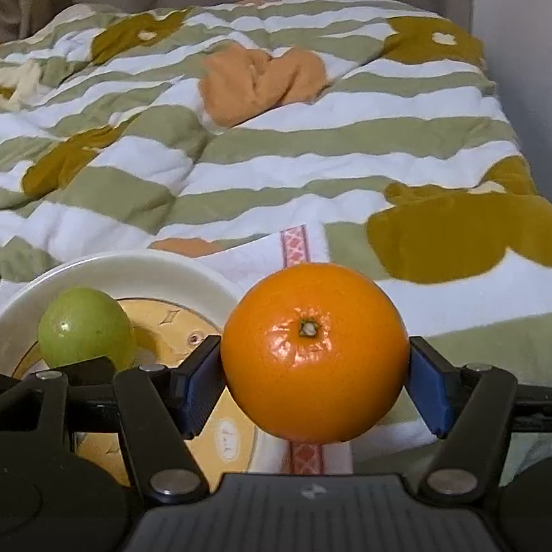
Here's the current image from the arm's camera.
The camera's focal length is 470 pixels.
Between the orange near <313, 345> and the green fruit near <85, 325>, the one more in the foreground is the orange.
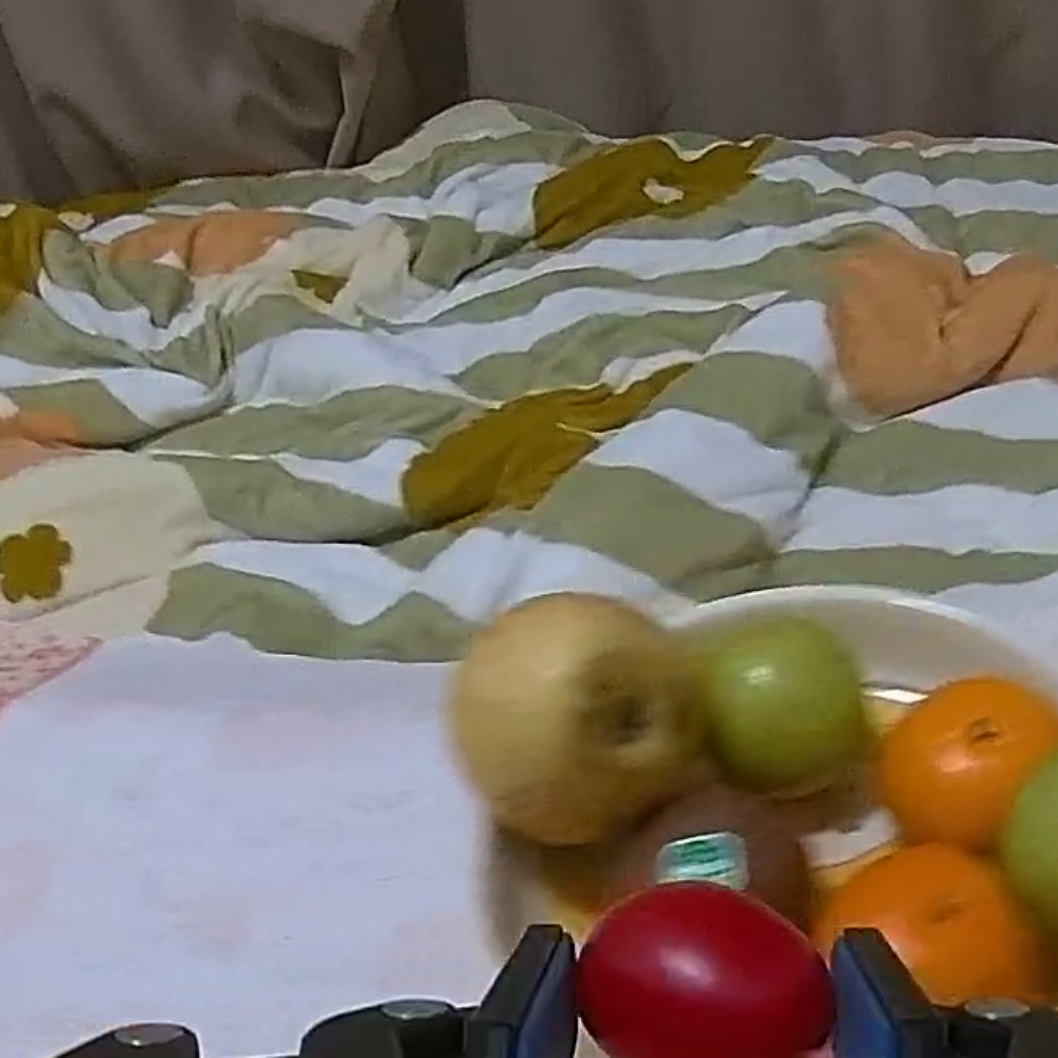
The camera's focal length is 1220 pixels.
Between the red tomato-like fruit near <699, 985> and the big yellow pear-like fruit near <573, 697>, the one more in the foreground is the red tomato-like fruit.
